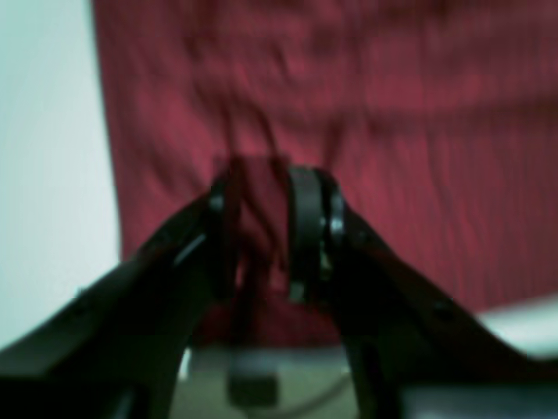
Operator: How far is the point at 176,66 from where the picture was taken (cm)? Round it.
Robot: Around 15 cm.
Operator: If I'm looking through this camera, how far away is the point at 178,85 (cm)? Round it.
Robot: 15 cm, roughly.
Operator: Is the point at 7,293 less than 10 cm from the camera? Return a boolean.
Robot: false
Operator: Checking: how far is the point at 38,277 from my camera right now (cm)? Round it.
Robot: That's 16 cm.
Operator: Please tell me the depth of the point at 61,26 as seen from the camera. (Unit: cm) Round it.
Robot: Close to 16 cm.
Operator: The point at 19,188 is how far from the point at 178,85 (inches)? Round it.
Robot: Looks like 4 in.
